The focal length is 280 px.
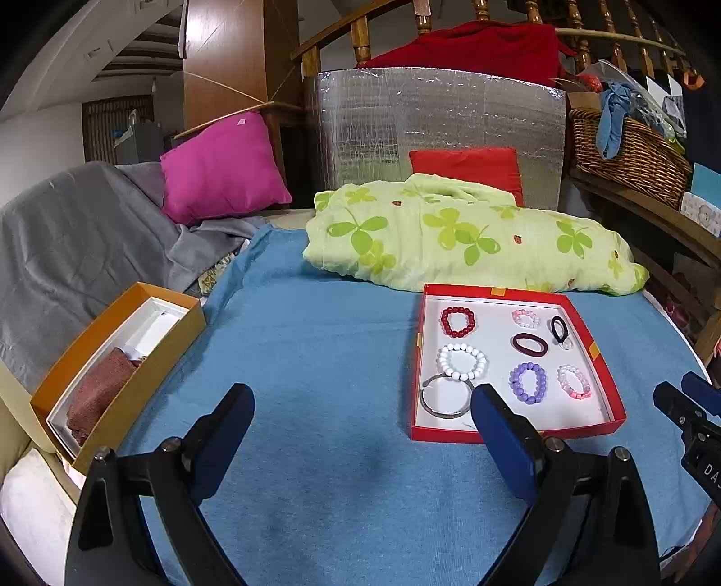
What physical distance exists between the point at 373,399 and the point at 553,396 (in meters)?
0.225

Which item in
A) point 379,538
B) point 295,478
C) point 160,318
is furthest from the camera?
point 160,318

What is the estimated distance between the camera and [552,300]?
401 millimetres

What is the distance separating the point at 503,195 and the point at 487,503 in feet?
2.521

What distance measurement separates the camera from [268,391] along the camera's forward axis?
32.3cm

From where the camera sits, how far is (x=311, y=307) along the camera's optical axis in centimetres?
47.3

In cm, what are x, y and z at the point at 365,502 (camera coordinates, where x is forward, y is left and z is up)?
(20.7, -0.5, -17.6)

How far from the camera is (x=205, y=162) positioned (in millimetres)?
627

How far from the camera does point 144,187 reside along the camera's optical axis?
0.603 metres

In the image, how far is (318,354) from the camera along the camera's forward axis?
0.376 metres

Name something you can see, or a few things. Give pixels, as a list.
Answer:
- metal bangle (446, 399)

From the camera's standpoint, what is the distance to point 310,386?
328 mm

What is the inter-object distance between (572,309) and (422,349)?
27.8 cm

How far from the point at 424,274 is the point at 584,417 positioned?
349 mm

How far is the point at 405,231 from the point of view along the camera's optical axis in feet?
1.619

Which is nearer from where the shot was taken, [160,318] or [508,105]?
[160,318]

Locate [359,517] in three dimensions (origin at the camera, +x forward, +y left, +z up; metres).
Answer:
(0.196, 0.001, -0.186)

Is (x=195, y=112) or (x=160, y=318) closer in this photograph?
(x=160, y=318)
